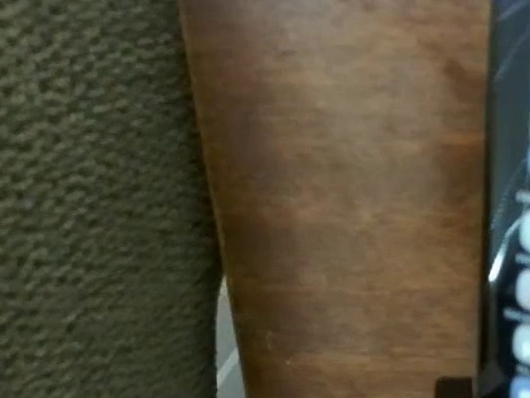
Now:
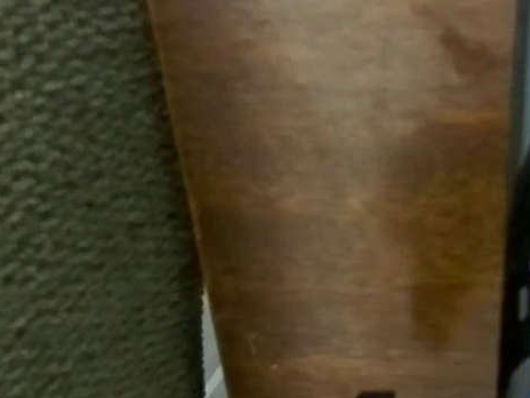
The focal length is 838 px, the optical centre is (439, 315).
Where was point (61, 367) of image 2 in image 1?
[102, 359]
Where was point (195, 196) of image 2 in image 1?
[220, 206]
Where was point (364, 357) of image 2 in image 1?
[371, 354]
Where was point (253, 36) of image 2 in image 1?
[276, 64]
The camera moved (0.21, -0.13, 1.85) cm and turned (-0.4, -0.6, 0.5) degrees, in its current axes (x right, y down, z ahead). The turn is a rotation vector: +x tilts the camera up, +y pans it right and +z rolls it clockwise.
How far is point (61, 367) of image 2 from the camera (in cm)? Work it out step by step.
In image 1: (102, 359)
Lens distortion: small
Corrected for the turn = (102, 359) rotated by (0.4, 0.6, -0.5) degrees = (113, 356)
Shift in x = 113 - 61 = 52 px
Pixels from centre = 113 - 439 = -326 px
Depth = (focal length · move right - pixels from centre · move ahead) / shift = (838 · 0.21 - (-326) · 1.85) / 52 = (175.98 - (-603.1)) / 52 = 779.08 / 52 = 15.0 cm
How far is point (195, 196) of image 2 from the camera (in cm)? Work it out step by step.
In image 1: (220, 206)
Lens distortion: small
Corrected for the turn = (220, 206) rotated by (0.4, 0.6, -0.5) degrees = (228, 202)
Shift in x = 228 - 195 = 33 px
Pixels from centre = 228 - 439 = -211 px
Depth = (focal length · move right - pixels from centre · move ahead) / shift = (838 · 0.21 - (-211) · 1.85) / 33 = (175.98 - (-390.35)) / 33 = 566.33 / 33 = 17.2 cm
